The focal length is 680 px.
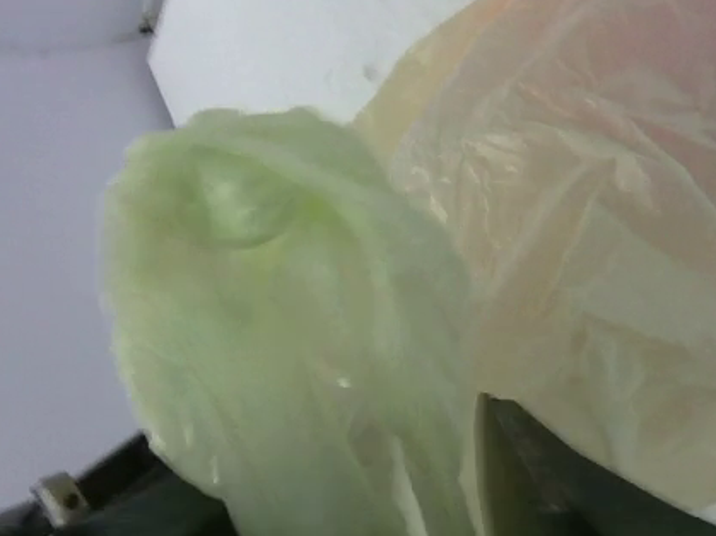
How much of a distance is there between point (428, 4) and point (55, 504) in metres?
0.35

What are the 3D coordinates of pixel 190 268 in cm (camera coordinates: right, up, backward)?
(-2.5, 0.0, -10.4)

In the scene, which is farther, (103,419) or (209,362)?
(103,419)

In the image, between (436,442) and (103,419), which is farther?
(103,419)

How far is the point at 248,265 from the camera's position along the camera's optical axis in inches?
4.17

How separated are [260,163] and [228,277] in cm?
1.9

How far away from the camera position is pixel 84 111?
3.067ft

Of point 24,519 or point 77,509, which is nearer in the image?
point 77,509

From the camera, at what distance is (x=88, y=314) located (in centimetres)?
88.0

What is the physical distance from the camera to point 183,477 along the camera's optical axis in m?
0.09

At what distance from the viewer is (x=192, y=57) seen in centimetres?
81.9

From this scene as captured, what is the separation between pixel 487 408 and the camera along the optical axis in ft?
0.43

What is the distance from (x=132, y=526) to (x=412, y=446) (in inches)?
1.73

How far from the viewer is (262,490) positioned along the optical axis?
0.09 m

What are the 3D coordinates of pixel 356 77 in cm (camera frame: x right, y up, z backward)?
(0.0, 14.6, -53.2)

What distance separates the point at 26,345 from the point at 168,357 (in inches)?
32.98

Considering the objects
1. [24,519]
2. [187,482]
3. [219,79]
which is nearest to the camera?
[187,482]

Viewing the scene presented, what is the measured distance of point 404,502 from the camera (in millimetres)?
103

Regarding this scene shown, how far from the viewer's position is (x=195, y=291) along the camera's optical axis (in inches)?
4.05

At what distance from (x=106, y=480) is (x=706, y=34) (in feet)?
0.88

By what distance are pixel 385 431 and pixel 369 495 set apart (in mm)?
10

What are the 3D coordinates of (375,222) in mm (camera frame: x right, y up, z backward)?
(3, 7, -107)

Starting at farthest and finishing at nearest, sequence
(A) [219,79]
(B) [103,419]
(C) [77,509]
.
(B) [103,419] > (A) [219,79] > (C) [77,509]
